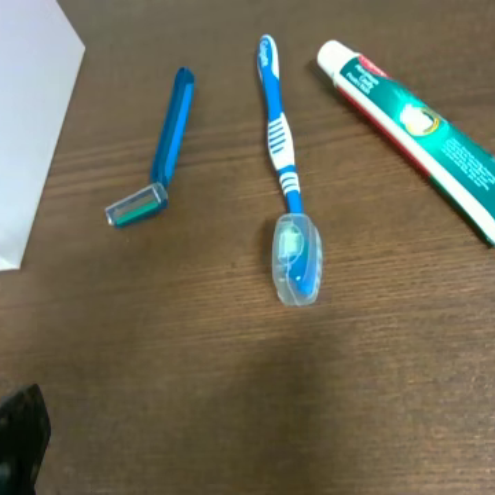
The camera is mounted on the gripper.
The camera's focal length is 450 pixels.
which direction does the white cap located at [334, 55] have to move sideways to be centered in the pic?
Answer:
Left
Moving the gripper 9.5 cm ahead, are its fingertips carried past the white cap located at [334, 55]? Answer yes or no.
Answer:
No
